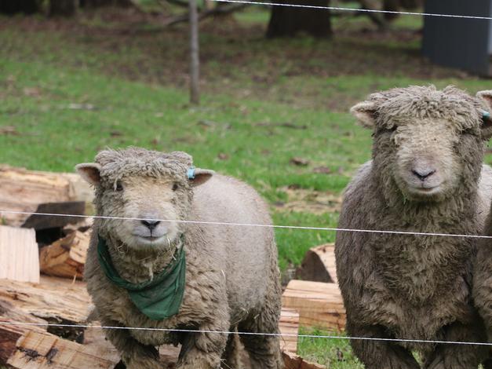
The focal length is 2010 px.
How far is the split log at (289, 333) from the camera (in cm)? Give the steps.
Opposite edges: (289, 309), (287, 352)
True size: about 31.0 cm
Size in pixels = sqrt((289 - 287)^2 + (352 - 309)^2) = 43 px
Depth = focal length * true size / size in pixels = 2010 * 31.0 / 43 = 1449.1 cm
